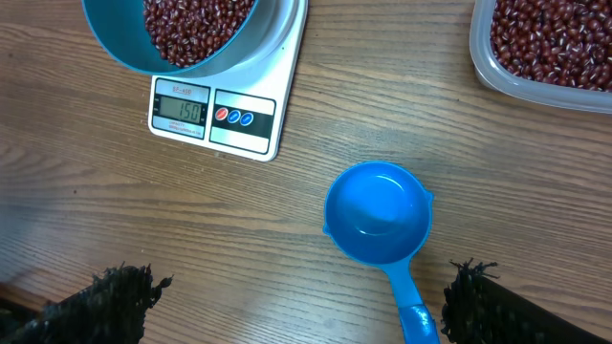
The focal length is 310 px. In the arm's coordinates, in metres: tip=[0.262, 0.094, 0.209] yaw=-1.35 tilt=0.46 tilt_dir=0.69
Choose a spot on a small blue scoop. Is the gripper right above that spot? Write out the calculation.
Small blue scoop: at (379, 201)
Where the gripper would land: (349, 204)
Offset right in the picture ≈ 0.026 m
Offset up in the picture ≈ 0.003 m
Picture right, in the arm's axes = (cos(yaw), sin(yaw)) = (cos(-1.35), sin(-1.35)) = (0.219, -0.976)
Picture up, in the arm's axes = (-sin(yaw), cos(yaw)) = (0.976, 0.219)
Move = offset right × picture right + offset up × picture up = 0.026 × (0.219, -0.976) + 0.003 × (0.976, 0.219) = (0.009, -0.025) m
Goal = tip + move = (0.262, 0.094) + (0.009, -0.025) = (0.271, 0.069) m
Length of the move = √(0.009² + (-0.025)²) = 0.027 m
Lined up (within 0.02 m)? 0.027 ≥ 0.02, so no
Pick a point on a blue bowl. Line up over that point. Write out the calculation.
Blue bowl: at (116, 17)
Where the gripper would land: (349, 204)
Offset right in the picture ≈ -0.209 m
Offset up in the picture ≈ 0.168 m
Picture right, in the arm's axes = (cos(yaw), sin(yaw)) = (cos(-1.35), sin(-1.35)) = (0.219, -0.976)
Picture up, in the arm's axes = (-sin(yaw), cos(yaw)) = (0.976, 0.219)
Move = offset right × picture right + offset up × picture up = -0.209 × (0.219, -0.976) + 0.168 × (0.976, 0.219) = (0.118, 0.241) m
Goal = tip + move = (0.262, 0.094) + (0.118, 0.241) = (0.380, 0.335) m
Length of the move = √(0.118² + 0.241²) = 0.268 m
Lined up before the move (within 0.02 m)? 0.268 ≥ 0.02, so no
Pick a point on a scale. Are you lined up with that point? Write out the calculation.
Scale: at (217, 111)
Where the gripper would land: (349, 204)
Offset right in the picture ≈ -0.139 m
Offset up in the picture ≈ 0.091 m
Picture right, in the arm's axes = (cos(yaw), sin(yaw)) = (cos(-1.35), sin(-1.35)) = (0.219, -0.976)
Picture up, in the arm's axes = (-sin(yaw), cos(yaw)) = (0.976, 0.219)
Move = offset right × picture right + offset up × picture up = -0.139 × (0.219, -0.976) + 0.091 × (0.976, 0.219) = (0.058, 0.156) m
Goal = tip + move = (0.262, 0.094) + (0.058, 0.156) = (0.320, 0.250) m
Length of the move = √(0.058² + 0.156²) = 0.166 m
Lined up (within 0.02 m)? 0.166 ≥ 0.02, so no
